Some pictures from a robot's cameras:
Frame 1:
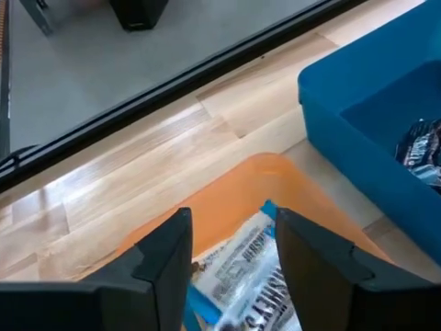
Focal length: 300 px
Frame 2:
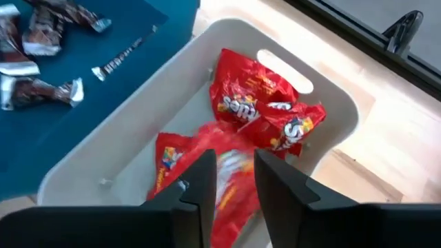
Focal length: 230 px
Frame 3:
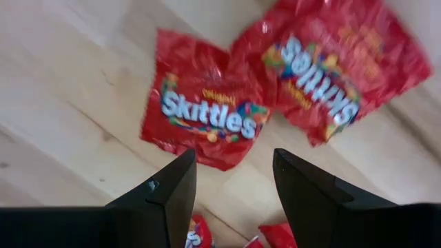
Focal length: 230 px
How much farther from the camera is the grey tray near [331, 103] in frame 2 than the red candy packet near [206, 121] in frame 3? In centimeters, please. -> 5 centimeters
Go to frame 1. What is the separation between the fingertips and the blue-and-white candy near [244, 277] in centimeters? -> 10 centimeters
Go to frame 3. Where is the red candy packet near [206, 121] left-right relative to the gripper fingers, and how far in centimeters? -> left by 2 centimeters
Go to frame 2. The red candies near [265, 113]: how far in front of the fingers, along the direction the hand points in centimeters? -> 7 centimeters
